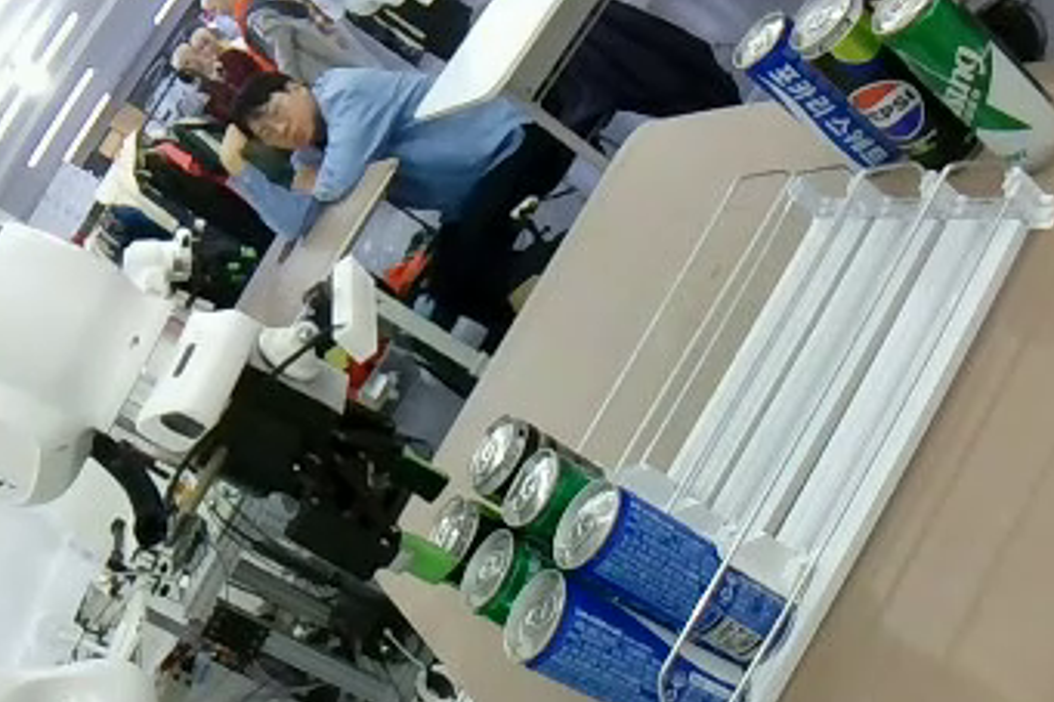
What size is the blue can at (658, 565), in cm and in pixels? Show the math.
Actual span ≈ 13.7 cm
Endpoints: (565, 512), (780, 635)
Apparent span = √((780 - 565)² + (635 - 512)²) = 248 px
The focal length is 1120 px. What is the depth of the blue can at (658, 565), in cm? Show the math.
Distance from the camera = focal length · actual span / apparent span = 1120 · 13.7 / 248 = 61.9 cm
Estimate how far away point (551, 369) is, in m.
1.086
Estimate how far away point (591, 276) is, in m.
1.127
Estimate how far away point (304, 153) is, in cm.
285.4
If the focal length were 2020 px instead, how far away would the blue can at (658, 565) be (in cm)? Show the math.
Distance from the camera = focal length · actual span / apparent span = 2020 · 13.7 / 248 = 111.6 cm
